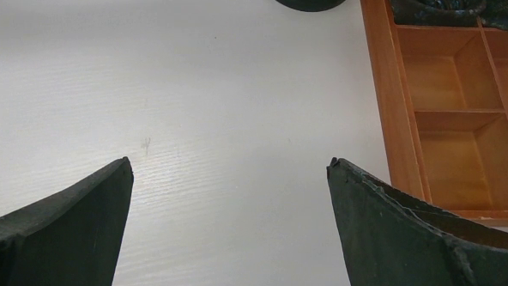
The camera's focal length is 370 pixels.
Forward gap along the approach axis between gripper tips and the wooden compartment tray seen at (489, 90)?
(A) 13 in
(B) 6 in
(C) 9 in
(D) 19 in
B
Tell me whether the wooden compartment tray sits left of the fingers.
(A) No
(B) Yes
A
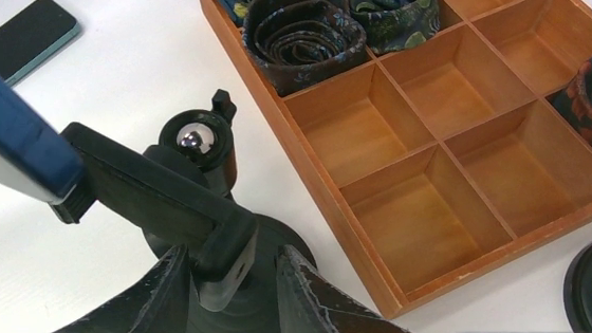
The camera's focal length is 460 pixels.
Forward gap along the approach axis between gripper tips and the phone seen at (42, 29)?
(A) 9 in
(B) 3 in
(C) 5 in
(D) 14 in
D
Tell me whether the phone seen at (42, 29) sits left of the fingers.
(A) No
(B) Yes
B
